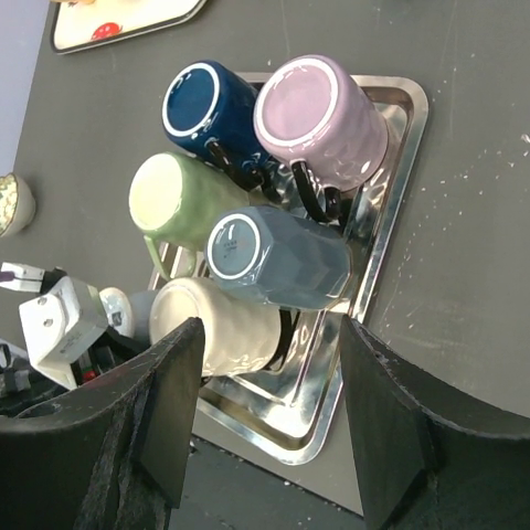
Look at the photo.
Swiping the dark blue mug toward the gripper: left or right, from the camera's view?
right
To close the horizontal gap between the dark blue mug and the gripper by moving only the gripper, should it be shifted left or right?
left
